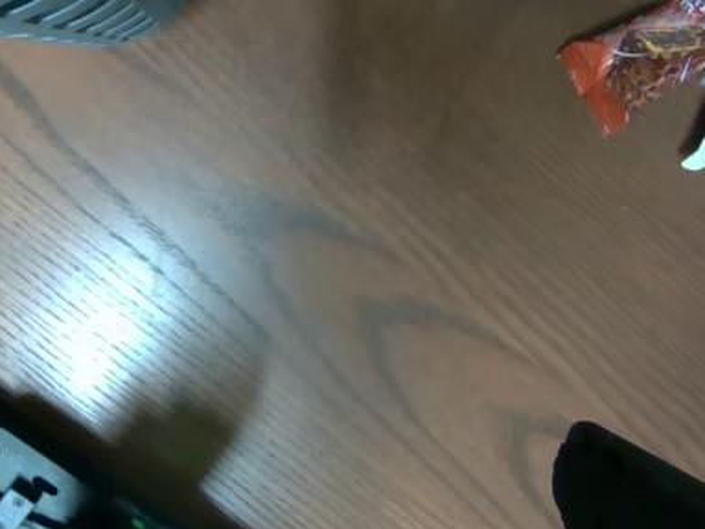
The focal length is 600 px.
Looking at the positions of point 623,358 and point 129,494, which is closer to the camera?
point 129,494

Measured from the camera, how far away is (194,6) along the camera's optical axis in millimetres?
300

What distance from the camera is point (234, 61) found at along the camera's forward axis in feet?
1.012

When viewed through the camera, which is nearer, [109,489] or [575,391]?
[109,489]

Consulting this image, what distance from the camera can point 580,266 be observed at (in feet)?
1.168

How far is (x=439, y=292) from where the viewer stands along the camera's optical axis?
0.349m

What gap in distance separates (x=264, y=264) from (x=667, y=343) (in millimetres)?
237

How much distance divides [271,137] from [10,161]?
5.68 inches

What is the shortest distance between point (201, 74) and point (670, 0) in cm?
24.9

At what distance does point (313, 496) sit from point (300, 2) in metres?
0.282

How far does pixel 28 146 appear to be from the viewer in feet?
0.992

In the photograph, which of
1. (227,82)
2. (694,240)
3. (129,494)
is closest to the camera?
(227,82)

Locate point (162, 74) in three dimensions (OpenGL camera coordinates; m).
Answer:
(-0.101, 0.101, -0.305)

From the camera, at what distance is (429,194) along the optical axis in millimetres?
337

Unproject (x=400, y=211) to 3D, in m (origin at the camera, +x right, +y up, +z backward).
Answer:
(0.025, 0.030, -0.336)

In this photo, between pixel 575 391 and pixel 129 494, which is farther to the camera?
pixel 575 391

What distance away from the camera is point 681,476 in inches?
3.15

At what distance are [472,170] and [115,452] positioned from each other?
263 mm

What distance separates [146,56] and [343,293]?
0.552 feet

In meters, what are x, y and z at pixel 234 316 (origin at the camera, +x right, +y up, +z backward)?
(-0.068, -0.029, -0.336)

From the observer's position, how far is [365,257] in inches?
13.34

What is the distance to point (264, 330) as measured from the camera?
0.340 m

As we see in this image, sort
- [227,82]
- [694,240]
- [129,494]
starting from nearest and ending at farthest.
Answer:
[227,82]
[129,494]
[694,240]
